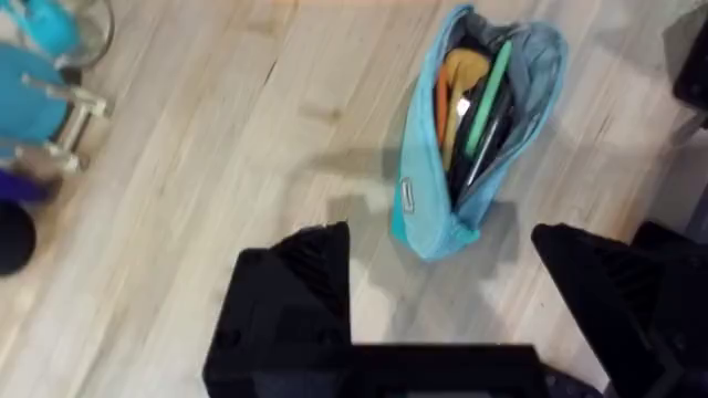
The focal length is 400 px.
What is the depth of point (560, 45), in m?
0.33
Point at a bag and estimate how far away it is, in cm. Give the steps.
Pixel: (436, 228)
Endpoints: (407, 244), (517, 25)
Size in the image = sqrt((517 - 407)**2 + (244 - 25)**2) = 245 px
Real size ~ 22.2 cm
Distance = focal length * real size / size in the image = 400 * 22.2 / 245 = 36.2 cm
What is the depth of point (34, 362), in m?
0.45
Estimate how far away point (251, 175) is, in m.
0.43
